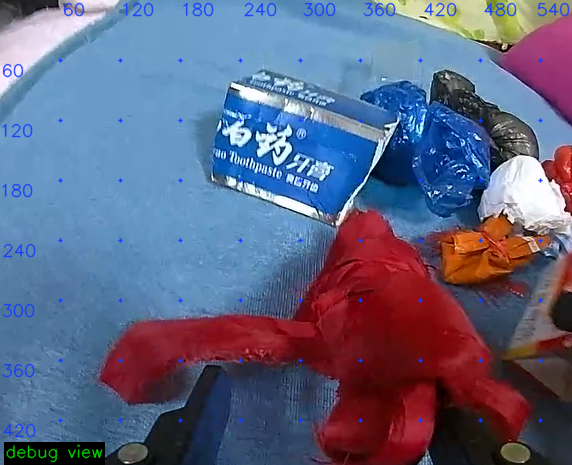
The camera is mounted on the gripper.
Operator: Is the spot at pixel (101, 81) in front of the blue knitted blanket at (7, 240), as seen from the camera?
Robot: no
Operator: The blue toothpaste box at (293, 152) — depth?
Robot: 21.4 cm
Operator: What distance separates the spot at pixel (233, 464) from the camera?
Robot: 14.0 cm
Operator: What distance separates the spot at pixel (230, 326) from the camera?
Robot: 14.5 cm
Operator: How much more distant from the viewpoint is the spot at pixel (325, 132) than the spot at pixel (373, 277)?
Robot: 7.4 cm
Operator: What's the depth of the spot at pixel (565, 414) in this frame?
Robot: 16.6 cm
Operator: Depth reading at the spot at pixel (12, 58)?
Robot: 32.4 cm
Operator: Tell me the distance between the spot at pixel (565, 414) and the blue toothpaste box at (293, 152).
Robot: 20.7 cm
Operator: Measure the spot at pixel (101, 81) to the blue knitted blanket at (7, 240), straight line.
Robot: 17.1 cm
